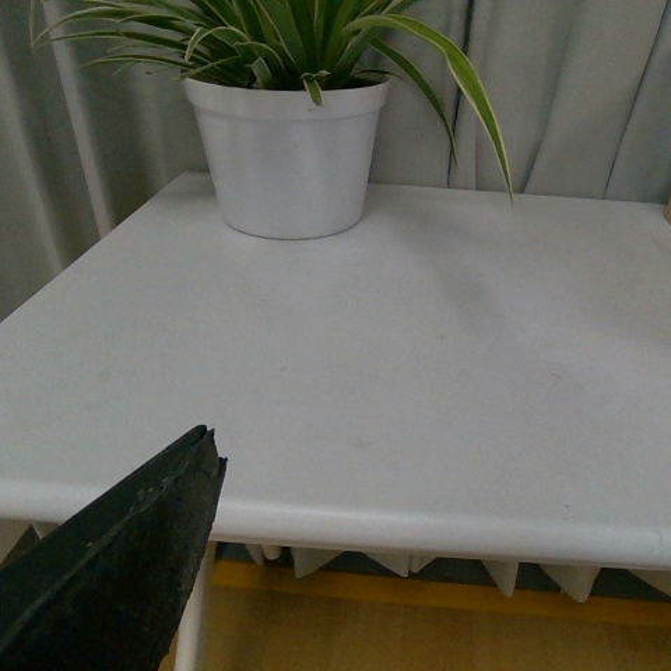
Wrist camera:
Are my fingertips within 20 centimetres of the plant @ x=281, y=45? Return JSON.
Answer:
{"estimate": false}
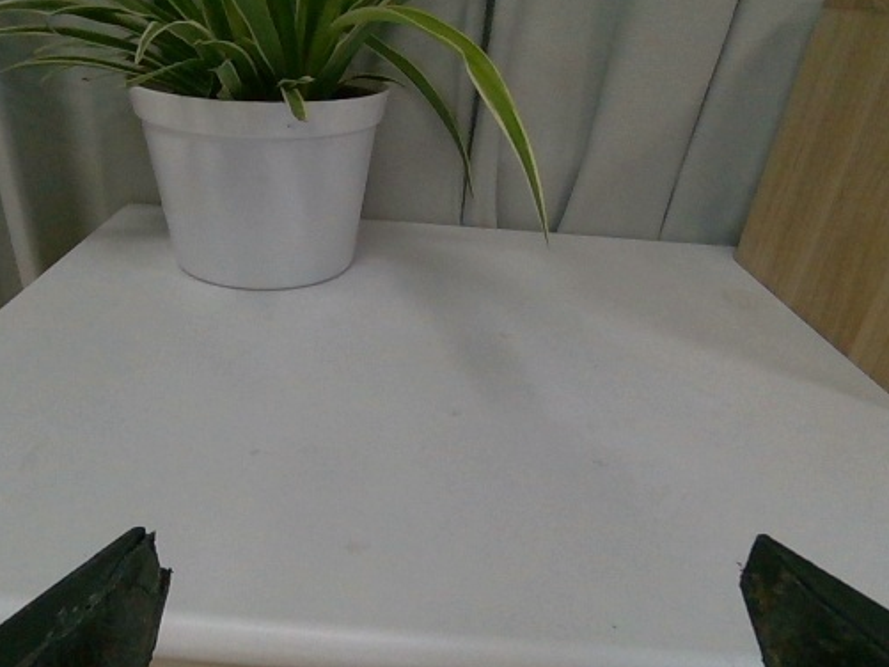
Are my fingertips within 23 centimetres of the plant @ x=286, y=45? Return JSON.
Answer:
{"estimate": false}
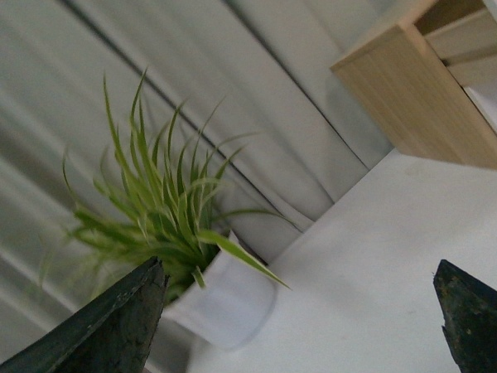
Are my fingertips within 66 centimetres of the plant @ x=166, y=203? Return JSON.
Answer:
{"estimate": true}
